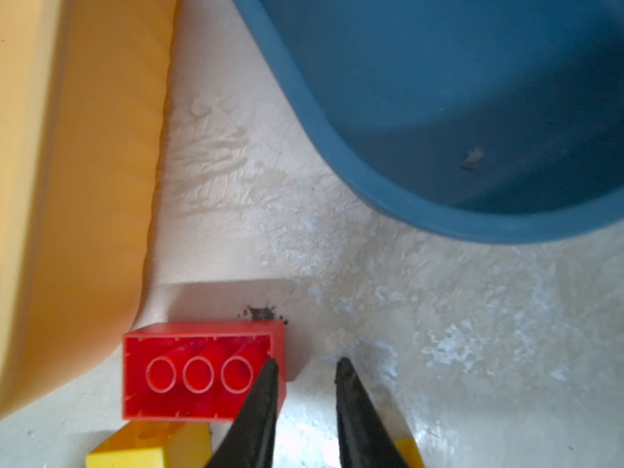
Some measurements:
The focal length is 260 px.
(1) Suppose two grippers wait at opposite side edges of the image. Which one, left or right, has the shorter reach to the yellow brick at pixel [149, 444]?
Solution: left
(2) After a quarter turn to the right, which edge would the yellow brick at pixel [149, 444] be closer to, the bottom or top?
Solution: top
